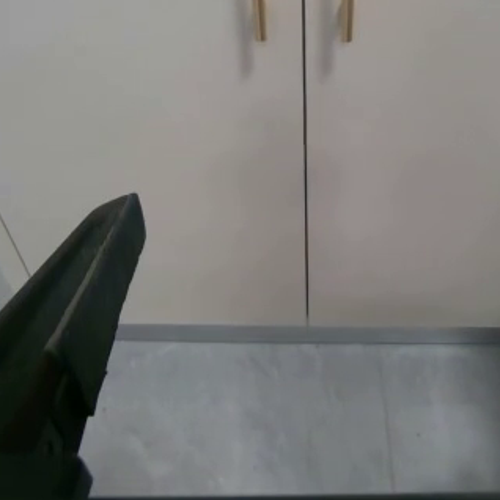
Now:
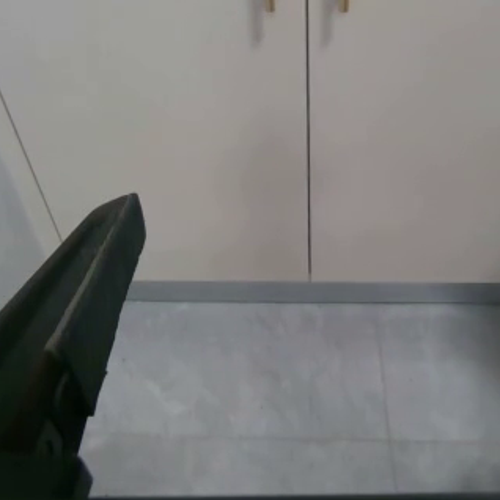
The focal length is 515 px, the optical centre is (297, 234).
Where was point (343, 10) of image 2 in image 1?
[346, 39]
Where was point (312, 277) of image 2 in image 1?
[310, 321]
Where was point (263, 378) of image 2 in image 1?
[256, 431]
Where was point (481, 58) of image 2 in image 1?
out of view
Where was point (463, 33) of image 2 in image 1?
[484, 63]
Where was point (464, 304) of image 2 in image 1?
[476, 344]
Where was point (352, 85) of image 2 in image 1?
[356, 120]
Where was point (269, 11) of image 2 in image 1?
[260, 40]
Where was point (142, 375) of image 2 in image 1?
[123, 427]
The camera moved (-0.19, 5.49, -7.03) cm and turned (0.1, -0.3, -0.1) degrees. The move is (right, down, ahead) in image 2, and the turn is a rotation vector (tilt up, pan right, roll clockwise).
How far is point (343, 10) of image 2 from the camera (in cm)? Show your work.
Match in image 1: (346, 39)
Lens distortion: small
Without the rotation = (346, 39) rotated by (-0.1, 0.3, 0.1) degrees = (349, 40)
Disparity in y = 40 - 10 = 30 px
Pixels from centre = 40 - 234 = -194 px
Depth = (focal length × move down - pixels from centre × move ahead) / disparity = (515 × 5.49 - (-194) × (-7.03)) / 30 = (2827.35 - 1363.82) / 30 = 1463.53 / 30 = 48.8 cm
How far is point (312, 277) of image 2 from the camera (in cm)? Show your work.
Match in image 1: (310, 321)
Lens distortion: small
Without the rotation = (310, 321) rotated by (-0.1, 0.3, 0.1) degrees = (313, 322)
Disparity in y = 322 - 277 = 45 px
Pixels from centre = 322 - 234 = 88 px
Depth = (focal length × move down - pixels from centre × move ahead) / disparity = (515 × 5.49 - 88 × (-7.03)) / 45 = (2827.35 - (-618.64)) / 45 = 3445.99 / 45 = 76.6 cm
